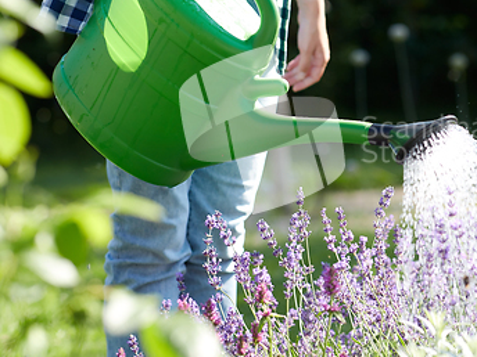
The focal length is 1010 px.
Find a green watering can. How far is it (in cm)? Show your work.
Location: (186, 65)
Opposite edges: (92, 15), (400, 159)
Size in pixels = √((400 − 92)² + (159 − 15)²) = 340 px
Actual size ≈ 54.3 cm
Distance from the camera = focal length × actual size / size in pixels = 1010 × 54.3 / 340 = 161.3 cm
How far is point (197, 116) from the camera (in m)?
1.616
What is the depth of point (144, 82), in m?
1.606
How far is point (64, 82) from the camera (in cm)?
168.2
